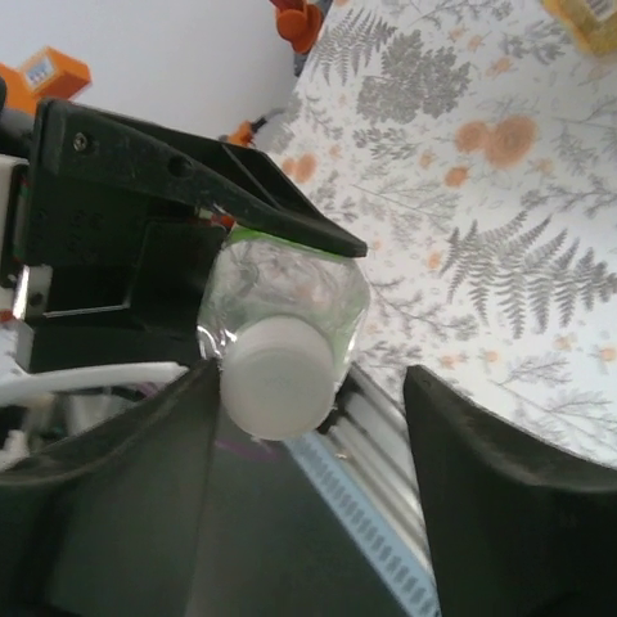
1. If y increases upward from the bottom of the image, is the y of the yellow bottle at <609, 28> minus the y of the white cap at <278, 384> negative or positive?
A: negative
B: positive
B: positive
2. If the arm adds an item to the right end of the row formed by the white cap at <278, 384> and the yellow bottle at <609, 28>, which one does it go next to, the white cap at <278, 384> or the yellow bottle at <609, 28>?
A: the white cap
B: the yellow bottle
B: the yellow bottle
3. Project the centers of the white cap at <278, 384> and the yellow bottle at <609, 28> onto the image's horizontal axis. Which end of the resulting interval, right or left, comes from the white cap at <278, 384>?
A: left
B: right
A: left
